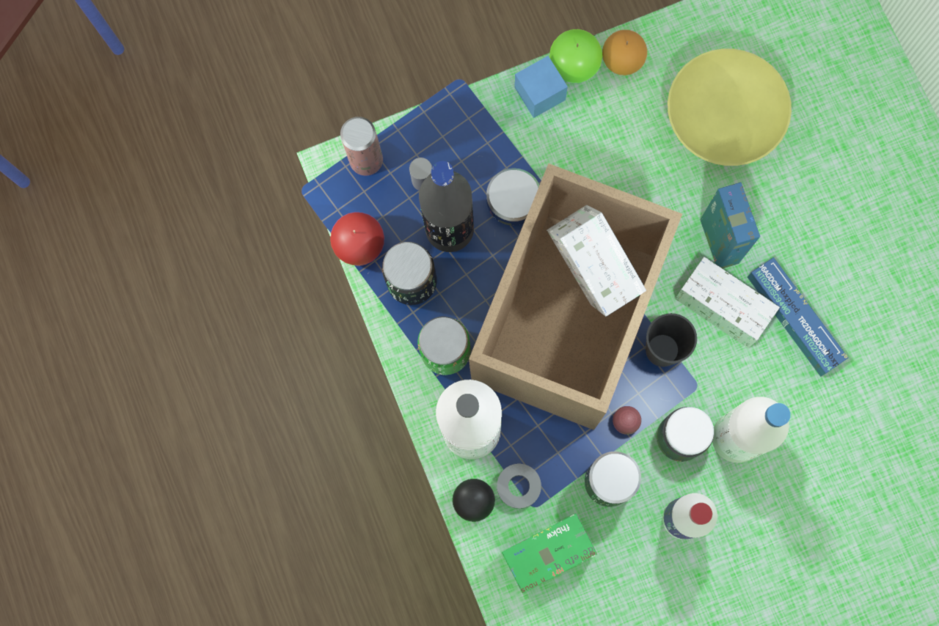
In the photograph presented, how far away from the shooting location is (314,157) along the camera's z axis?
209.3cm

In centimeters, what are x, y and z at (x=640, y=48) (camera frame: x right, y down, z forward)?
(26.7, -41.2, 205.5)

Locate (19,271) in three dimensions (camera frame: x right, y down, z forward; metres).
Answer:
(-1.019, -0.094, 2.988)

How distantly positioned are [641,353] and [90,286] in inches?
58.12

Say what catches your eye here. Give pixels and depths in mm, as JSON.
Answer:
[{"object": "jar", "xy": [444, 345], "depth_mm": 1933}, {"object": "box", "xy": [549, 553], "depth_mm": 1894}]

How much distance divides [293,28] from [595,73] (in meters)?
1.218

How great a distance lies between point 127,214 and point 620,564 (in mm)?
1569

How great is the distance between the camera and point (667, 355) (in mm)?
2017

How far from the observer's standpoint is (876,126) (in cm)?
208.6

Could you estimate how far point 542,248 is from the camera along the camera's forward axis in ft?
6.738

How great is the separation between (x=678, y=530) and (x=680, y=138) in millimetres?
606

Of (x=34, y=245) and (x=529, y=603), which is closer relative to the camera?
(x=529, y=603)

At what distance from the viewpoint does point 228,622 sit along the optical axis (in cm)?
283.0

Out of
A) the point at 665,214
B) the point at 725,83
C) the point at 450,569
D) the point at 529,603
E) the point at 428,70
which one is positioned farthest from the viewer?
the point at 428,70

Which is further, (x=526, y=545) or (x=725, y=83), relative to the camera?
(x=725, y=83)

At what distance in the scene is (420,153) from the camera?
209.0 cm

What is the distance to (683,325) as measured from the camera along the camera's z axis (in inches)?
76.64

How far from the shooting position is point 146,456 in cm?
290.2
